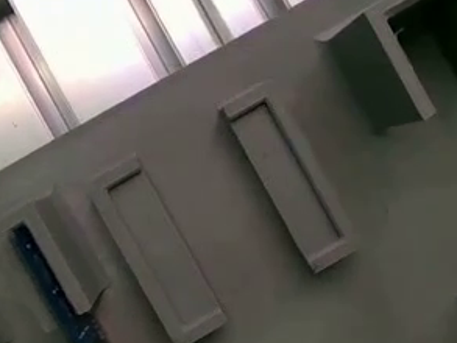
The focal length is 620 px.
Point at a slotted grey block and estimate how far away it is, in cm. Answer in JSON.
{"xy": [276, 148], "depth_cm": 18.9}
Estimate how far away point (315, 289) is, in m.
0.199
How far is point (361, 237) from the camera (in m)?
0.199
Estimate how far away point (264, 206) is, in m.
0.198
